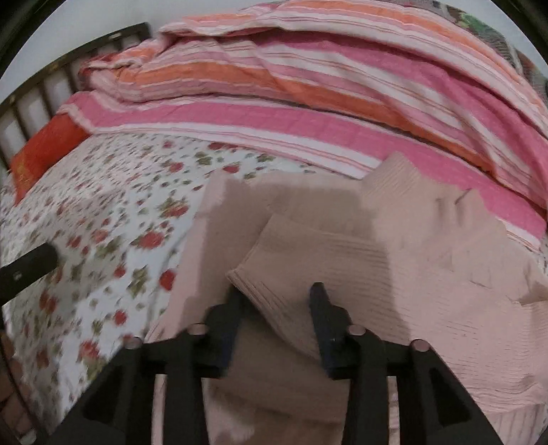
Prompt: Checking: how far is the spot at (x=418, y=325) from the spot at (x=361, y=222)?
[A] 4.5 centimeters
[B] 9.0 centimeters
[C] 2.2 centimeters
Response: B

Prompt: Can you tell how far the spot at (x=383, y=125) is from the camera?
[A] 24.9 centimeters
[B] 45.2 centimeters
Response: A

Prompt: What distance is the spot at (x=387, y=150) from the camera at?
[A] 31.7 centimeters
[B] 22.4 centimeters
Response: B

